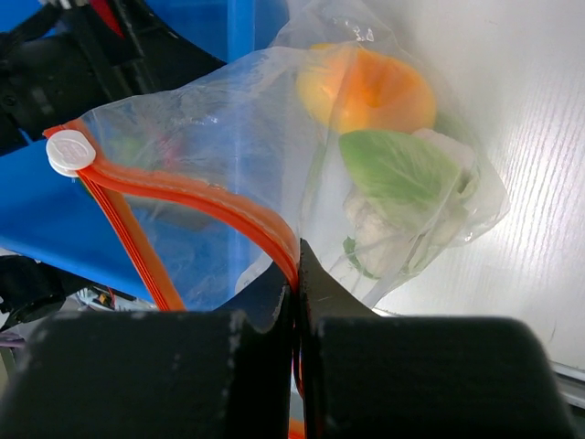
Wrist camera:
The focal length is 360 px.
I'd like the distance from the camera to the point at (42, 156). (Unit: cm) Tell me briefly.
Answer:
The distance from the camera to the point at (42, 156) is 47.9 cm.
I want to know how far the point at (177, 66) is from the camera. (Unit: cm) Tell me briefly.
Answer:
The depth of the point at (177, 66) is 25.4 cm.
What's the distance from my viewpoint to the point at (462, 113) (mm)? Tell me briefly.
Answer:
The point at (462, 113) sits 303 mm from the camera.
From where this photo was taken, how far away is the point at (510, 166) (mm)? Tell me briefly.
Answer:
In this image, the depth of the point at (510, 166) is roughly 304 mm.
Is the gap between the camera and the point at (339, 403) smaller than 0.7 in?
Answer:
Nope.
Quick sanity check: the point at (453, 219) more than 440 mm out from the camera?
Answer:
Nope.
